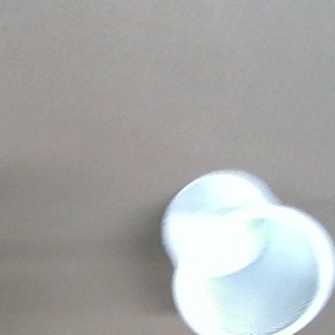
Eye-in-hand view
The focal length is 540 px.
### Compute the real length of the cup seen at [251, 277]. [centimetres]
roughly 12.5 centimetres

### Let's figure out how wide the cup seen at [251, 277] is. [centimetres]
roughly 8.8 centimetres

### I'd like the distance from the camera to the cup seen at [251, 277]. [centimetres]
roughly 38.4 centimetres

